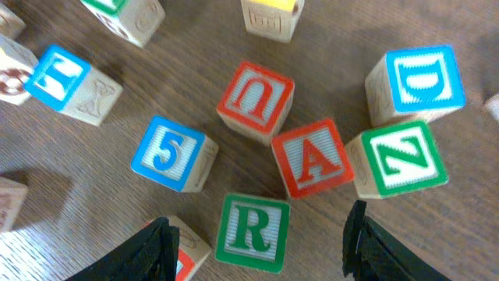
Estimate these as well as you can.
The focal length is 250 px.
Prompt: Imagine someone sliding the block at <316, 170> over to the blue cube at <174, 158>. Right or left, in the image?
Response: Left.

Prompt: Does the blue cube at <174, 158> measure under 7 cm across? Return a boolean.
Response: True

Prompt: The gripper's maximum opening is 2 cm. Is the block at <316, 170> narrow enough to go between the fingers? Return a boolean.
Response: False

